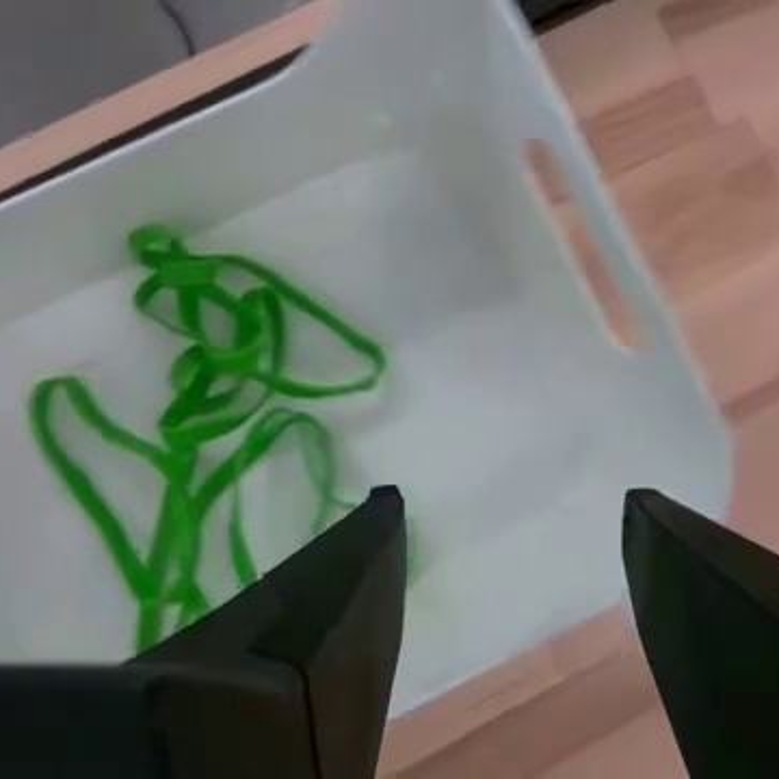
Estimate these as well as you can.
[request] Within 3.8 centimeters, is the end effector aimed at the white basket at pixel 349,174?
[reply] nope
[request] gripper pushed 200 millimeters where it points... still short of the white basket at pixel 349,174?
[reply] nope
